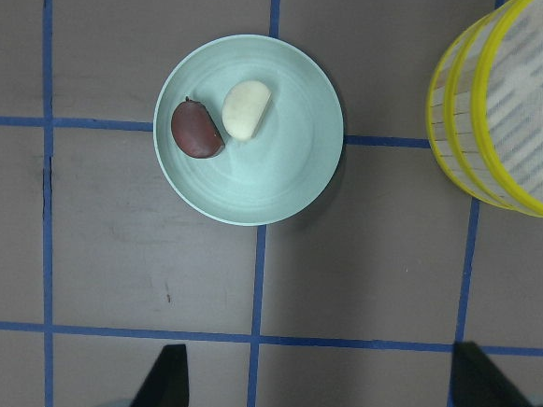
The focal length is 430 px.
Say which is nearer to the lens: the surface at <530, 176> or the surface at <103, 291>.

the surface at <530, 176>

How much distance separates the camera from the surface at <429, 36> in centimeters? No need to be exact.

46 centimeters

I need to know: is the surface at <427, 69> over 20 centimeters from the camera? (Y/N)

Y

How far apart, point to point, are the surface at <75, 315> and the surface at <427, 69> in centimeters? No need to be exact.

49 centimeters

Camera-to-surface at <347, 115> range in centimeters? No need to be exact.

47 centimeters

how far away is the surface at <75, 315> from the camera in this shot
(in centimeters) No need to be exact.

51 centimeters

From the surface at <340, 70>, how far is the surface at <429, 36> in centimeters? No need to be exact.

10 centimeters

